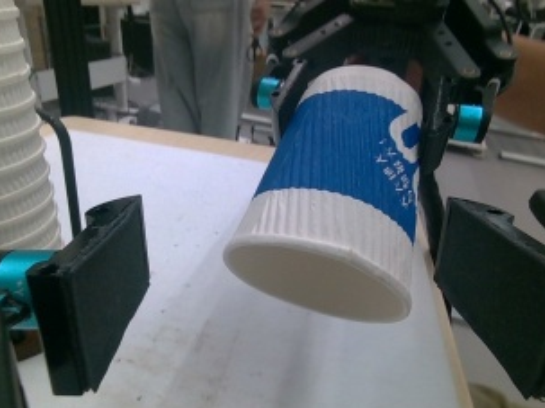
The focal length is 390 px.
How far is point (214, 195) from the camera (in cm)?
44.1
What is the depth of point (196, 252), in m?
0.344
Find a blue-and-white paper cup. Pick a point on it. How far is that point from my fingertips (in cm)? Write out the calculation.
Where the fingertips would meet: at (290, 241), depth ≈ 11.4 cm
Blue-and-white paper cup: at (319, 248), depth ≈ 11.4 cm
Forward = object depth - fingertip depth = 11.4 - 11.4 = 0.0 cm
Right of the fingertips ≈ 0.8 cm
Down from the fingertips ≈ 0.2 cm
Total distance = √(forward² + right² + down²) = √(0.0² + 0.8² + 0.2²) = 0.8 cm
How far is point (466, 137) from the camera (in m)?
0.162
